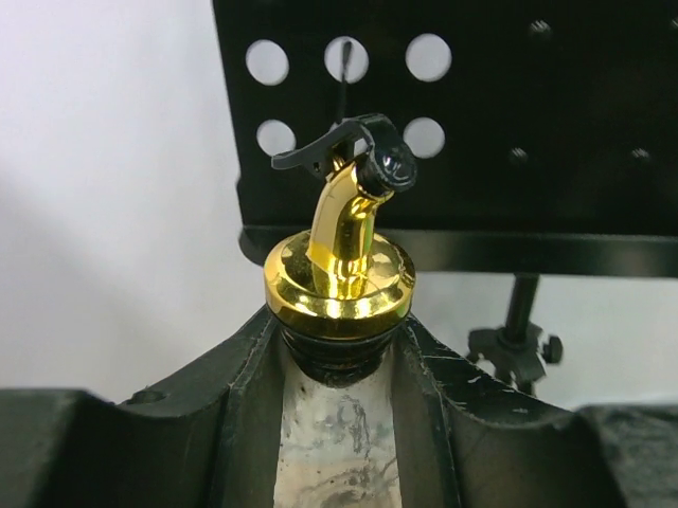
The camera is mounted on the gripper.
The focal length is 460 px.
Tell me which of pixel [61, 170] and pixel [130, 334] is more distant from the lens.
=> Pixel [130, 334]
depth of pixel [356, 372]
=> Approximately 0.117 metres
which is nearer, pixel [549, 329] or pixel [25, 223]
=> Pixel [25, 223]
Need depth of pixel [613, 220] from the camera.
=> Approximately 0.273 metres
What is the direct line distance between pixel [130, 334] and pixel [613, 220]?
=> Approximately 0.503 metres
